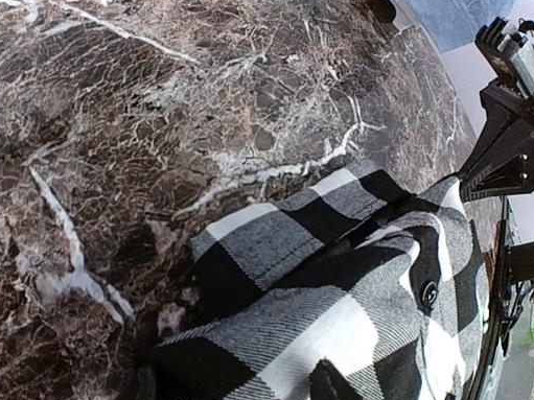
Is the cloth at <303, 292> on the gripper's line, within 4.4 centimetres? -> Yes
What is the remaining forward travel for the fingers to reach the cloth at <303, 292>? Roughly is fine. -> 2 centimetres
